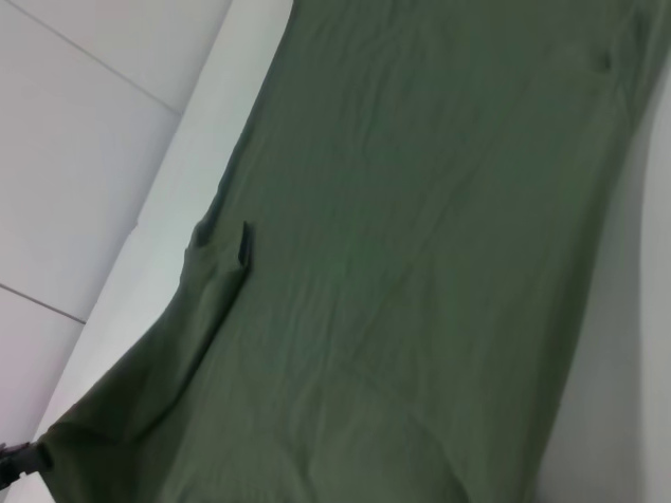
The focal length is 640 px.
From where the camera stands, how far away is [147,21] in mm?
1123

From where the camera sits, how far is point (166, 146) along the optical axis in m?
1.103

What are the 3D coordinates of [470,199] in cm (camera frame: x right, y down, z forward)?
(7.4, -2.9, 35.2)

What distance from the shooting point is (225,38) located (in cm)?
111.0

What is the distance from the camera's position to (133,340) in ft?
2.380

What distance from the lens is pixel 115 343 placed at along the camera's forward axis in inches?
30.44

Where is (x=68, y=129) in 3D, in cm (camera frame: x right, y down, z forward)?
(-41.0, -18.8, 99.9)

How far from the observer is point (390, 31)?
55.3 centimetres

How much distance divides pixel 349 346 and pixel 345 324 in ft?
0.056

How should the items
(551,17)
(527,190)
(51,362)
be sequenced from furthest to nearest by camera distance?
(51,362), (551,17), (527,190)

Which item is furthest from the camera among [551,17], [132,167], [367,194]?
[132,167]

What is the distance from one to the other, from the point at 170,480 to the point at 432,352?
262mm

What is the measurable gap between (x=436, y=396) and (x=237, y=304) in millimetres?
264

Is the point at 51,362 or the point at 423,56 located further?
the point at 51,362

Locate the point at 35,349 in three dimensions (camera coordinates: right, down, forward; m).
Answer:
(-0.418, 0.137, 0.905)

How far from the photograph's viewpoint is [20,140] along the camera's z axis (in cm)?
94.8

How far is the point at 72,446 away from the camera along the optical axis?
1.771 ft

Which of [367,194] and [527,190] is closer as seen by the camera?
[527,190]

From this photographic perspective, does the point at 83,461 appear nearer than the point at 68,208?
Yes

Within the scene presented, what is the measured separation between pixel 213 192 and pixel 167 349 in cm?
23.5

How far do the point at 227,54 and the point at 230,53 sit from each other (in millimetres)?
24

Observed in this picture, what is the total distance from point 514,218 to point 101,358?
62.5 centimetres

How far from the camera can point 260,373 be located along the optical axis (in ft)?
1.452
